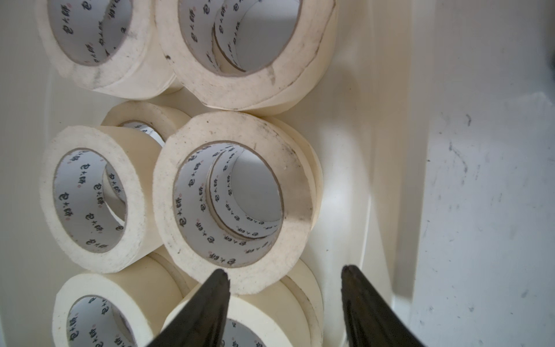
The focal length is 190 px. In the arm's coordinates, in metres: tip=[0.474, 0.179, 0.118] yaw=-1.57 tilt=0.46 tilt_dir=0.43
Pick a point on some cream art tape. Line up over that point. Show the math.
Cream art tape: at (99, 36)
Going straight down, the gripper lands at: (290, 254)
Error right in the image ≈ -0.183 m
Error up in the image ≈ 0.158 m
Image right, in the arm's axes = (cos(yaw), sin(yaw)) = (cos(-1.57), sin(-1.57)) = (0.001, -1.000)
Image up, in the arm's axes = (-sin(yaw), cos(yaw)) = (1.000, 0.001)
Move = error right · image right + error up · image up = -0.183 · (0.001, -1.000) + 0.158 · (1.000, 0.001) = (0.158, 0.183) m
Goal = tip + move = (0.474, 0.179) + (0.158, 0.183) = (0.632, 0.362) m
Length of the move = √(0.158² + 0.183²) = 0.242 m
Lined up to begin with (within 0.02 m)? 0.242 ≥ 0.02, so no
